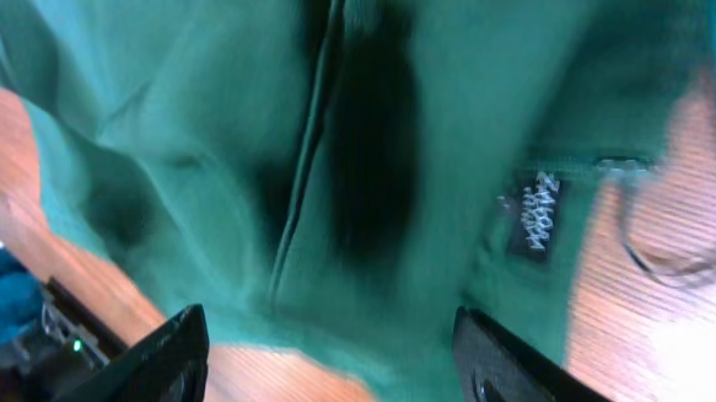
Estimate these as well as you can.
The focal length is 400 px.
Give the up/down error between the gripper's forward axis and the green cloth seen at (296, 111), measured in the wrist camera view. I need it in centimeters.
up: 3.2
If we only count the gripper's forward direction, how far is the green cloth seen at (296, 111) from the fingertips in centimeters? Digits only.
7.6
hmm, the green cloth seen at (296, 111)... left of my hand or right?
left
